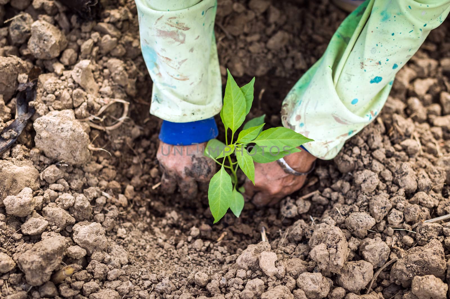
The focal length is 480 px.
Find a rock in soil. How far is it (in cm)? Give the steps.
Location: (62, 137)
Edges: (39, 117), (87, 161)
Apparent size = sqrt((87 - 39)**2 + (161 - 117)**2) = 65 px
Actual size ~ 8.0 cm
Depth = focal length * actual size / apparent size = 480 * 8.0 / 65 = 59.1 cm
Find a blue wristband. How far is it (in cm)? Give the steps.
Location: (188, 132)
Edges: (159, 134), (218, 129)
Apparent size = sqrt((218 - 159)**2 + (134 - 129)**2) = 59 px
Actual size ~ 7.8 cm
Depth = focal length * actual size / apparent size = 480 * 7.8 / 59 = 63.5 cm
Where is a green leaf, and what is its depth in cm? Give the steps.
Location: (233, 105)
Edges: (228, 70), (235, 131)
Apparent size = sqrt((235 - 228)**2 + (131 - 70)**2) = 61 px
Actual size ~ 7.2 cm
Depth = focal length * actual size / apparent size = 480 * 7.2 / 61 = 56.7 cm
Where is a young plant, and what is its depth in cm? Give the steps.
Location: (243, 148)
Edges: (218, 221), (254, 78)
Apparent size = sqrt((254 - 218)**2 + (221 - 78)**2) = 147 px
Actual size ~ 17.4 cm
Depth = focal length * actual size / apparent size = 480 * 17.4 / 147 = 56.8 cm
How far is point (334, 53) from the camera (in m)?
0.59
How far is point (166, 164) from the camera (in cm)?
65.5
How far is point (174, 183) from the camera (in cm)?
67.7
